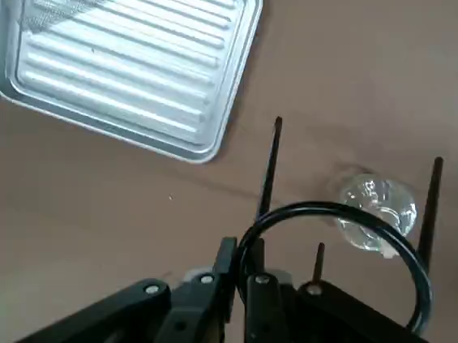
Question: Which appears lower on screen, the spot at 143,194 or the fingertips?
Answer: The fingertips

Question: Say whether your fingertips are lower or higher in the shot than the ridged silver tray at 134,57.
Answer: Lower

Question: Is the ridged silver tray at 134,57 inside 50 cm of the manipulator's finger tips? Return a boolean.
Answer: True

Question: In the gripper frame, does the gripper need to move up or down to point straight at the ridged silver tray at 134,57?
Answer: Up

